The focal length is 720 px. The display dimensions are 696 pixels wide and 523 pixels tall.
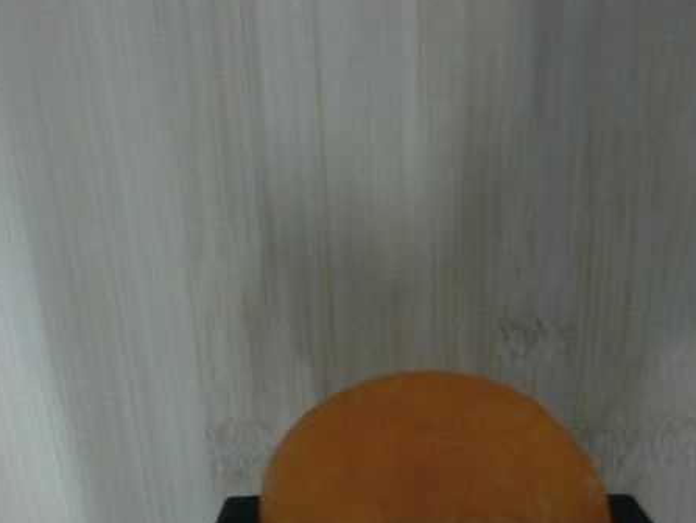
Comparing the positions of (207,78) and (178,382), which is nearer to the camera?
(207,78)

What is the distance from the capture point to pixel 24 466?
214mm

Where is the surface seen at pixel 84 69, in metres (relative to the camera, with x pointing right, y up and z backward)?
(-0.063, 0.046, -0.175)

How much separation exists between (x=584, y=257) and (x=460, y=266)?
0.03 meters

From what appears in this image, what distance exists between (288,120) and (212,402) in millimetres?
82

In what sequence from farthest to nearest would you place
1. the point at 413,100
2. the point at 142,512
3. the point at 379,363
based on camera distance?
the point at 142,512 → the point at 379,363 → the point at 413,100

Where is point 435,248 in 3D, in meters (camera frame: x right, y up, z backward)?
(0.022, 0.003, -0.184)

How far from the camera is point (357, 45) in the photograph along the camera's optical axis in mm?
169

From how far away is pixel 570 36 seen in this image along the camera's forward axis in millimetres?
166

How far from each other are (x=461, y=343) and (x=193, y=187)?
0.08m

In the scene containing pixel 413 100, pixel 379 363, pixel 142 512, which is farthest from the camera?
pixel 142 512

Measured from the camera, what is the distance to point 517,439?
0.13m

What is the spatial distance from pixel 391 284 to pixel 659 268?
0.07 m

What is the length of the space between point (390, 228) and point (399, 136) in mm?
23

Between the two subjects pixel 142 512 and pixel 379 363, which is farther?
pixel 142 512

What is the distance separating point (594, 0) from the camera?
16.3 centimetres

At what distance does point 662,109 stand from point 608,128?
0.01 meters

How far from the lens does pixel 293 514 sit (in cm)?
12.7

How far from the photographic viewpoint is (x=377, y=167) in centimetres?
17.8

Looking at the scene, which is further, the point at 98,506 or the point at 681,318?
the point at 98,506

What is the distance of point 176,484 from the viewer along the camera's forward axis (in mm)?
212

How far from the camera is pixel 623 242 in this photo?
180 millimetres

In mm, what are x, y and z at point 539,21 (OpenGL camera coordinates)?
(44, 55, -165)
